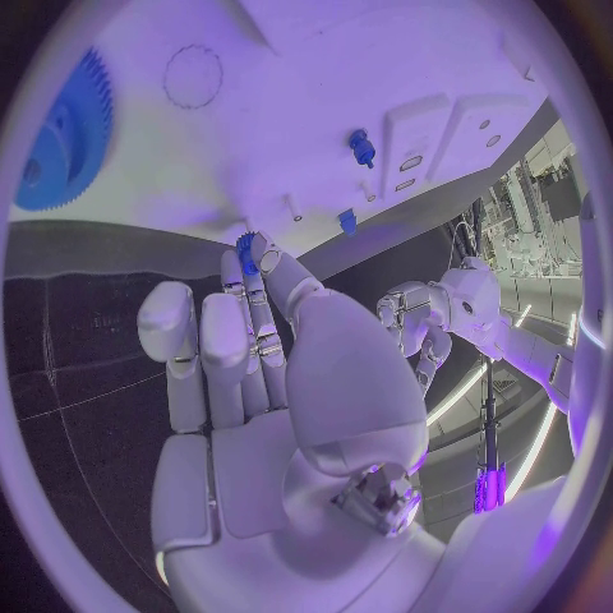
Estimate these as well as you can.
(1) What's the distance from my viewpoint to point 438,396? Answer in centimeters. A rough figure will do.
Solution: 103 cm or so.
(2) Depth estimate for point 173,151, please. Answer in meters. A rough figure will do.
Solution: 0.06 m from the camera.
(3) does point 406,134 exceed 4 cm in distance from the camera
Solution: Yes
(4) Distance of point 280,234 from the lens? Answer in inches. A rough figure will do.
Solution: About 8 in from the camera.
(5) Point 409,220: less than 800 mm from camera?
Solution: Yes
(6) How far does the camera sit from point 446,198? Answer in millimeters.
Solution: That's 247 mm.
